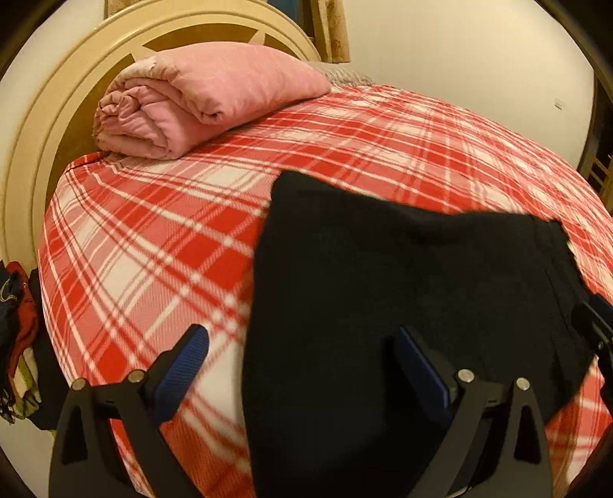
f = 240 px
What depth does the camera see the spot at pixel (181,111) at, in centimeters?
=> About 28.4 cm.
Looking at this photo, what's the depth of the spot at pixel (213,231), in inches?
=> About 8.0 in.
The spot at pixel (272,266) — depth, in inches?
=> About 5.4 in.
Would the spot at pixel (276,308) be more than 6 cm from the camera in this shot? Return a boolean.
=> True
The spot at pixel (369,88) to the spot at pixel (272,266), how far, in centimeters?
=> About 106.6 cm.
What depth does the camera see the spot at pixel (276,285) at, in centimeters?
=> About 12.9 cm.
